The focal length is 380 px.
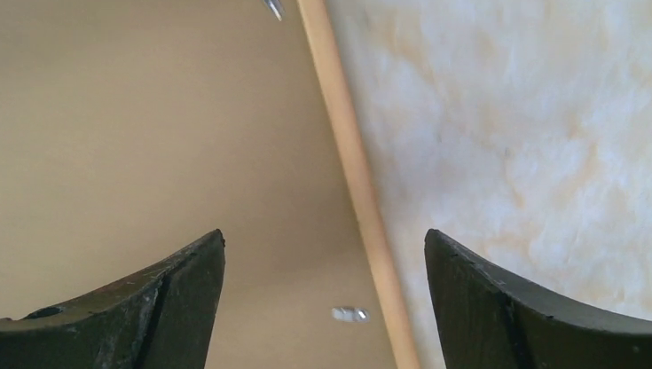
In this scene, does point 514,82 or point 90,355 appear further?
point 514,82

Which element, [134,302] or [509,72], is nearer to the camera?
[134,302]

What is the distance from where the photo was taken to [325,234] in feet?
0.821

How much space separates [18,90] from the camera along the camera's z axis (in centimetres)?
23.6

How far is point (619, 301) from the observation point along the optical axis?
0.263 meters

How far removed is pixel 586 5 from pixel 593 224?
143mm

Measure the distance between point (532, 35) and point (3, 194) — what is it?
0.351m

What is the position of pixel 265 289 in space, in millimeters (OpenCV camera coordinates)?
(-40, 70, 257)

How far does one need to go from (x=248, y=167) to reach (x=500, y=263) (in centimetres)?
18.1

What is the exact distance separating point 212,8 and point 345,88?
9.2 cm

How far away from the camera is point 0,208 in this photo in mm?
247

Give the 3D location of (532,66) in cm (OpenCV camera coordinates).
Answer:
(13.3, -7.6, 24.2)

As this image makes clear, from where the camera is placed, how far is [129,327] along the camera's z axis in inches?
3.04

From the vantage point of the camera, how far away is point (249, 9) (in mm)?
230

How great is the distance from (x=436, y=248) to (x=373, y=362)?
17.0cm

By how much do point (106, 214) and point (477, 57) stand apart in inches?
10.14

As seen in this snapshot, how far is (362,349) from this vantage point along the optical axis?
26.6 cm

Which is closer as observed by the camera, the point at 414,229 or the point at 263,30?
the point at 263,30

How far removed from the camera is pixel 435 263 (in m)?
0.134

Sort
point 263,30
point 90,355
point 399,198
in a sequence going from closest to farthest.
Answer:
point 90,355
point 263,30
point 399,198

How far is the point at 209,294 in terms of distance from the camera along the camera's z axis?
129mm

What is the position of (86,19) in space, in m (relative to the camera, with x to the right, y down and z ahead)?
(-0.143, -0.098, 0.231)

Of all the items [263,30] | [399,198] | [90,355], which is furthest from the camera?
[399,198]
